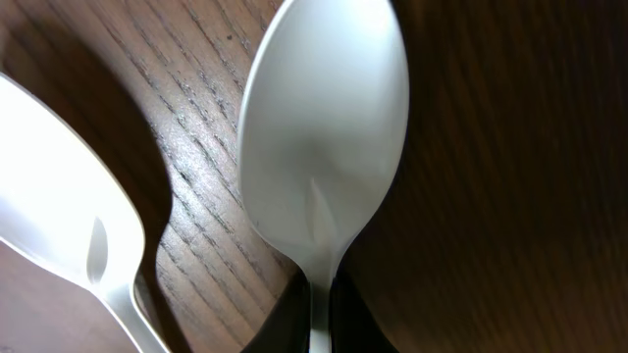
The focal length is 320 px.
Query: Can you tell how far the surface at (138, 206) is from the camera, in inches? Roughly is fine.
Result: Around 3 in.
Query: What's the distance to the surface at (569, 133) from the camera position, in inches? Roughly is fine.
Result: Close to 3 in.
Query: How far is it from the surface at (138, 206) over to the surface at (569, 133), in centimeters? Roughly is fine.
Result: They're about 11 cm apart.
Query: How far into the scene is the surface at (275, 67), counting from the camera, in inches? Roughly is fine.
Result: The camera is 3 in from the surface at (275, 67).
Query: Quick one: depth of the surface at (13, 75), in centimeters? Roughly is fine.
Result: 7 cm or so.
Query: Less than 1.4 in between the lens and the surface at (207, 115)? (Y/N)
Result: N
